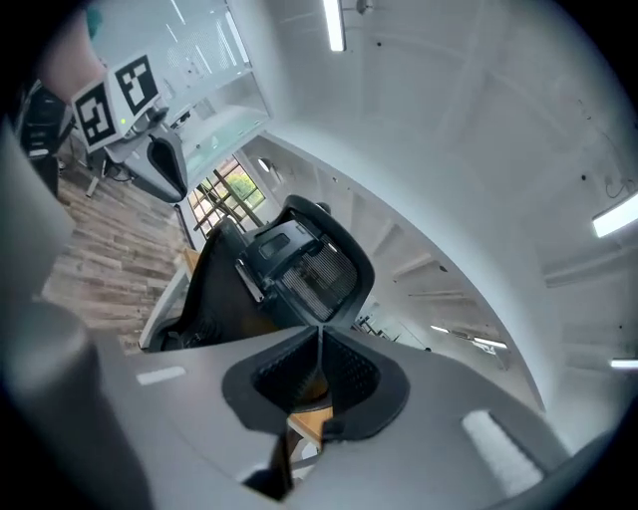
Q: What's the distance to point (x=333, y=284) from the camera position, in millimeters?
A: 283 mm.
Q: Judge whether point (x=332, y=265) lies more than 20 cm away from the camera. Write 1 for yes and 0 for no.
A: 1
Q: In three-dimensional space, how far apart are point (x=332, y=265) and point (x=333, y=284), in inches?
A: 1.4 in.
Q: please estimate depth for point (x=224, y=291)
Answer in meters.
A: 0.311 m.
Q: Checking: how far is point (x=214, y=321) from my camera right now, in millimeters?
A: 340 mm.
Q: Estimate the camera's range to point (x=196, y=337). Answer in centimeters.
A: 34.3 cm.
